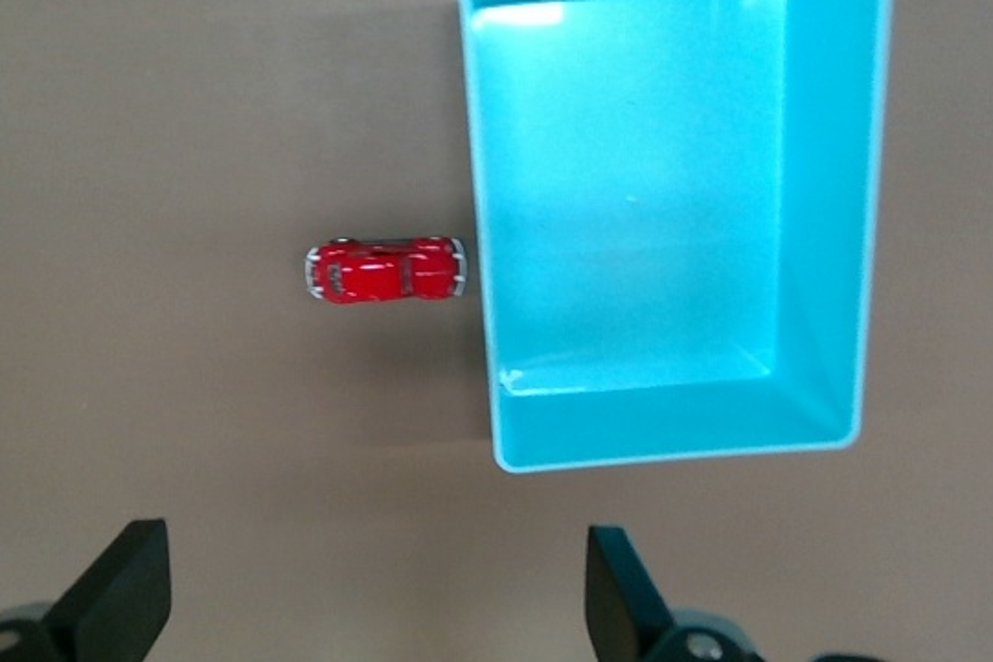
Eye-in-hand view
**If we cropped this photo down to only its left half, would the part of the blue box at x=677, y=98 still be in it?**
no

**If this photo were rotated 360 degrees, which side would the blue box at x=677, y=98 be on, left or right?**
right

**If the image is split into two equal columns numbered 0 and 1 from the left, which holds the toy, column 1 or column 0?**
column 0

